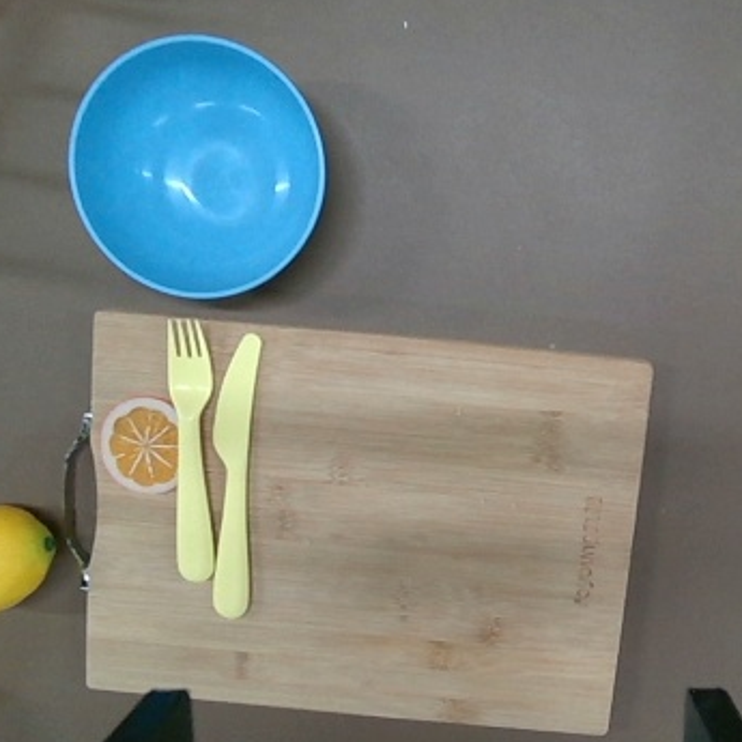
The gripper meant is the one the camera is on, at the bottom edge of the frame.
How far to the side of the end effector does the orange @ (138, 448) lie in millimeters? left: 198 millimeters
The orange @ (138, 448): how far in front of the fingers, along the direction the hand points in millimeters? approx. 325 millimeters
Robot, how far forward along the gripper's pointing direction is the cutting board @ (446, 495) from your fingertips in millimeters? approx. 333 millimeters
